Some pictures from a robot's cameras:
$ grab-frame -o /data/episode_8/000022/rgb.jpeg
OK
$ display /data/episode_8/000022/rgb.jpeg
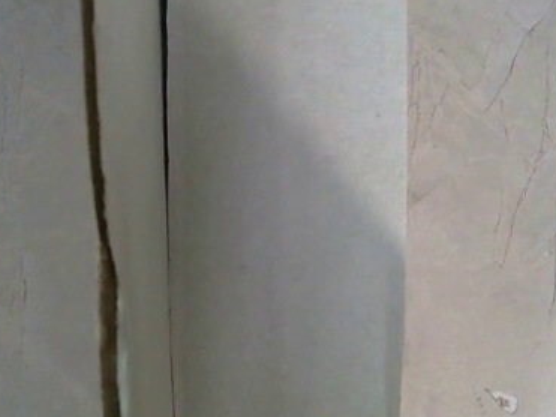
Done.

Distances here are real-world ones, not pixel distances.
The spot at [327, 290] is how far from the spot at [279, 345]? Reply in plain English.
Approximately 0.8 cm.
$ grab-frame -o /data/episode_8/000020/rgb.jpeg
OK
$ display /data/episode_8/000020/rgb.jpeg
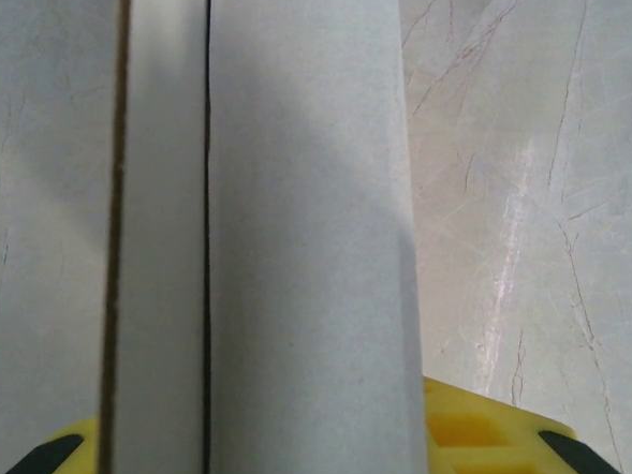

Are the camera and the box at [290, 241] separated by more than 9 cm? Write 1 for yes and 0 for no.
0
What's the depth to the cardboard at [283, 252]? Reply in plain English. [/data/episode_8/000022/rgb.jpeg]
Somewhere near 6.4 cm.
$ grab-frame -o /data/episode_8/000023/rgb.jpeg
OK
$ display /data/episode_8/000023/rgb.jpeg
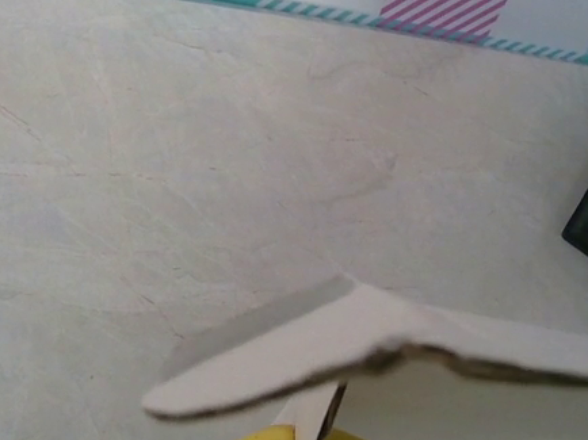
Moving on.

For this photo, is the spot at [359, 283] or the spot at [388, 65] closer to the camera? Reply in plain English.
The spot at [359, 283] is closer.
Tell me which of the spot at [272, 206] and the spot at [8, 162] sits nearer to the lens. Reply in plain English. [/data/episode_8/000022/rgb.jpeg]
The spot at [272, 206], by the look of it.
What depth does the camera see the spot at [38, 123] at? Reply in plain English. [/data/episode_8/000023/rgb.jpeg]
Depth: 24.5 cm.
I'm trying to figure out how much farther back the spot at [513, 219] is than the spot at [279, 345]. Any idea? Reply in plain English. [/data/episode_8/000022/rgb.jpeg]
Approximately 12.5 cm.
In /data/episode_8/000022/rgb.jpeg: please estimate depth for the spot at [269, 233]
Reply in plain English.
About 6.4 cm.
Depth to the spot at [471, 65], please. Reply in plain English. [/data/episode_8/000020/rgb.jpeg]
The camera is 20.5 cm from the spot at [471, 65].
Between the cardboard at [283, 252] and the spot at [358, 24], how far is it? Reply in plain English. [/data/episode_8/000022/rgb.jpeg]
Approximately 2.6 cm.
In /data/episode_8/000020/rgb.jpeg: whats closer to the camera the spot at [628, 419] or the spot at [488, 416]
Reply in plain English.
the spot at [488, 416]
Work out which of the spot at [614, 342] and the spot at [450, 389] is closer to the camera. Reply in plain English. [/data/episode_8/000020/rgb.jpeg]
Going with the spot at [450, 389].
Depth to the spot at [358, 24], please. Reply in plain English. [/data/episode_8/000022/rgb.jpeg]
It's about 6.5 cm away.
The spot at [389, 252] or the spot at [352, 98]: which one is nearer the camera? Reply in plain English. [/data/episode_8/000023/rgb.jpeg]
It looks like the spot at [389, 252] is nearer.
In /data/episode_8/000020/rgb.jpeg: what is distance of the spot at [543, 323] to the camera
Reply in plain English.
The spot at [543, 323] sits about 19.0 cm away.
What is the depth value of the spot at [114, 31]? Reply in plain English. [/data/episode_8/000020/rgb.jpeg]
The depth is 20.4 cm.
